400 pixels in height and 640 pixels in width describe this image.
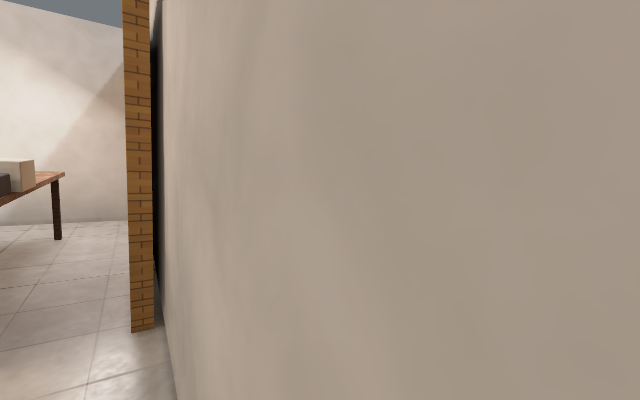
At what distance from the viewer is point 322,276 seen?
0.27 m

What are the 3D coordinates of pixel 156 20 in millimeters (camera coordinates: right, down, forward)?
(-1081, -1187, 1962)

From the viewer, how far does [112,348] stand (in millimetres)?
1621

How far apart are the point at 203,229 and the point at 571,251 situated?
2.394 ft

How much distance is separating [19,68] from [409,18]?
5.10 m

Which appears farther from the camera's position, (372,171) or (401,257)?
(372,171)

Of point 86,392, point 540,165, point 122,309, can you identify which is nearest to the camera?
point 540,165

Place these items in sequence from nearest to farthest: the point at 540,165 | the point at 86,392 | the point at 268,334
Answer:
the point at 540,165, the point at 268,334, the point at 86,392

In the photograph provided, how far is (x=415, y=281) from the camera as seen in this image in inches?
6.95

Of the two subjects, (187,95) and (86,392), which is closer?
(187,95)

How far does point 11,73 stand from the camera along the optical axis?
346.8cm

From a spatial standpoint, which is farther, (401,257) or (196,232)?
(196,232)

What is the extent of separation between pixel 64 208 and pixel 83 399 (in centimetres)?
360.3

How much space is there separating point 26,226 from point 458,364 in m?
5.14

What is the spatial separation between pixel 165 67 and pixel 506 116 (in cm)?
172.8

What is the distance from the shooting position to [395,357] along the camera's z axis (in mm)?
192

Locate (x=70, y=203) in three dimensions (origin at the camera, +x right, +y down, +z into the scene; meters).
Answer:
(-3.315, 0.047, 3.943)

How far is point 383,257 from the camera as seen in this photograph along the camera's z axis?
7.84 inches

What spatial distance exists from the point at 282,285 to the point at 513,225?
26.0 centimetres

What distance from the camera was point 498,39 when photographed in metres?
0.13

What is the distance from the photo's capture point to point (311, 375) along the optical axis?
0.938ft

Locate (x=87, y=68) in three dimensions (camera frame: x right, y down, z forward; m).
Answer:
(-2.988, -1.690, 3.814)

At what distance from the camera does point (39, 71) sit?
3.59 m
